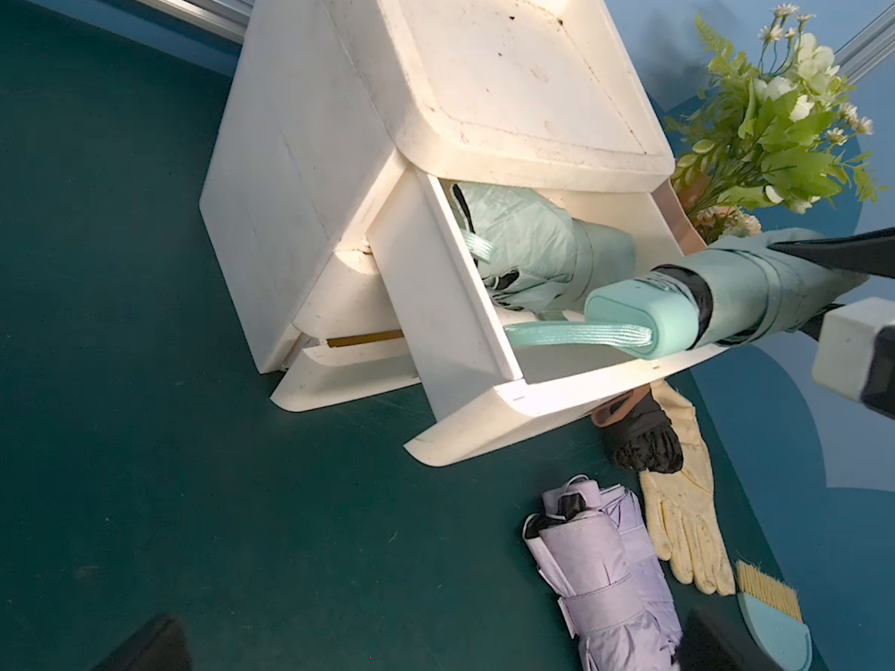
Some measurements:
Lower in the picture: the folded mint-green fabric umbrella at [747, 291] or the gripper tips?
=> the gripper tips
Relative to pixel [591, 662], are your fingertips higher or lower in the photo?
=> higher
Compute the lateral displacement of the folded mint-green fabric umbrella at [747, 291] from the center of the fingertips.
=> right by 14.6 cm
